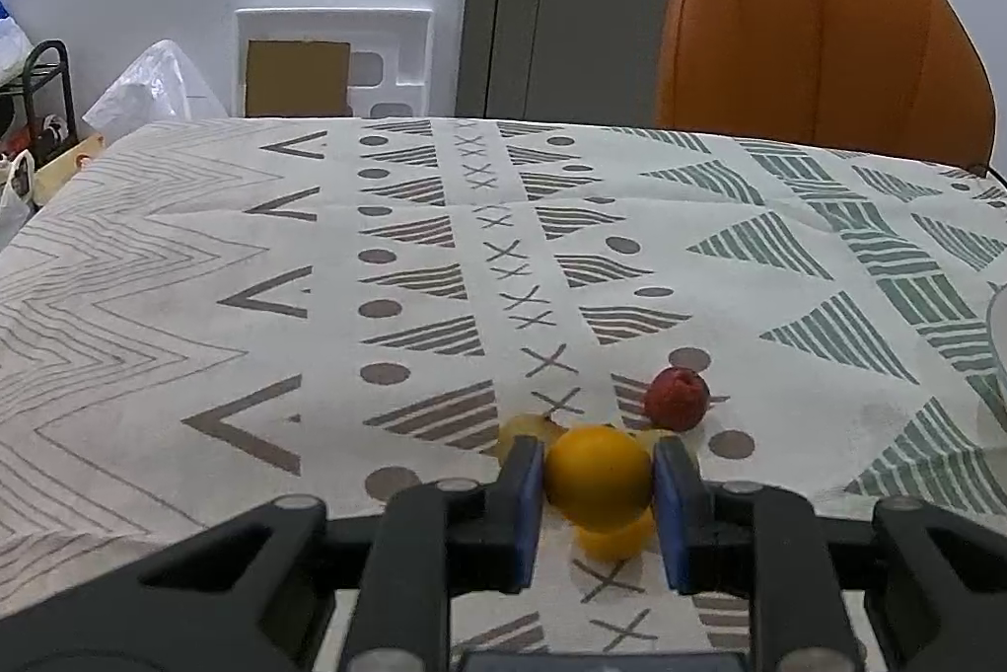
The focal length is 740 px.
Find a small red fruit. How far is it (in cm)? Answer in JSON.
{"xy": [678, 394], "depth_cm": 26.9}
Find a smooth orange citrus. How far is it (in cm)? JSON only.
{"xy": [596, 469], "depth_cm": 13.3}
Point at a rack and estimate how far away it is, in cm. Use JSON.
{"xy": [36, 73], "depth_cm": 130.6}
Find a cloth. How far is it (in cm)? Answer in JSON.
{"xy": [240, 313], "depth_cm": 28.7}
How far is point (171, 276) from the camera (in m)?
0.302
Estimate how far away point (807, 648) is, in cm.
6.2
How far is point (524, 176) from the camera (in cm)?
43.3
